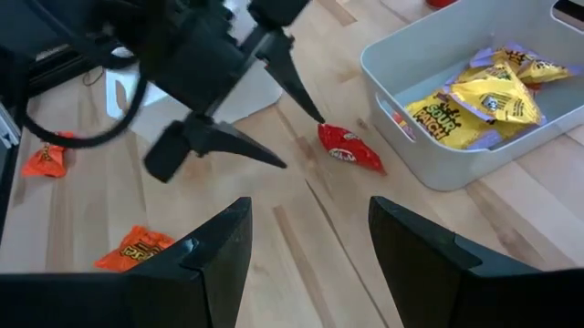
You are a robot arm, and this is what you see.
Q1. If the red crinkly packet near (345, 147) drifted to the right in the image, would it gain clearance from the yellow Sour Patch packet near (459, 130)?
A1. no

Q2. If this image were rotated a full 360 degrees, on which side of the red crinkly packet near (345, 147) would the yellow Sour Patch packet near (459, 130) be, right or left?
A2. right

